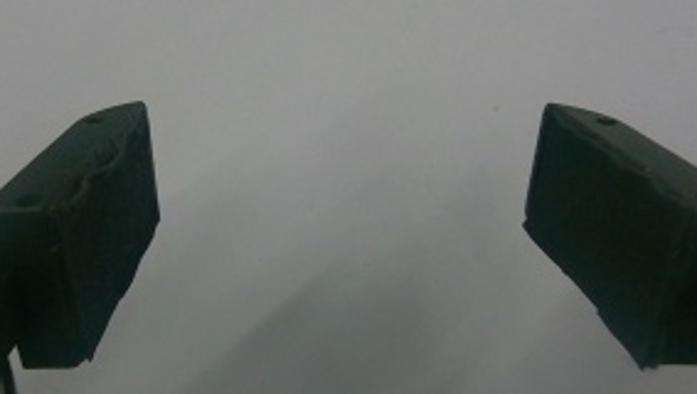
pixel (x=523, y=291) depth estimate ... 12.8 centimeters
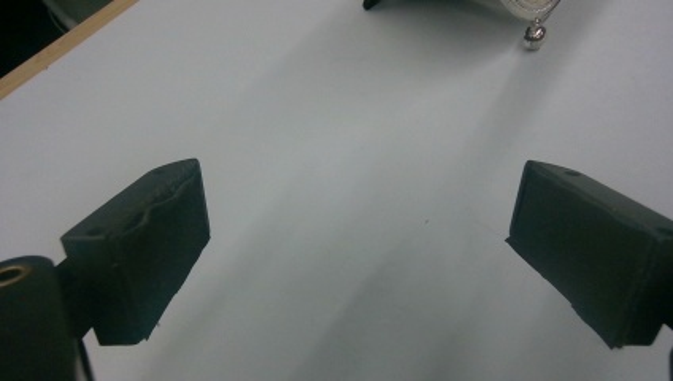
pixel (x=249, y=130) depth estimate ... 20.1 centimeters
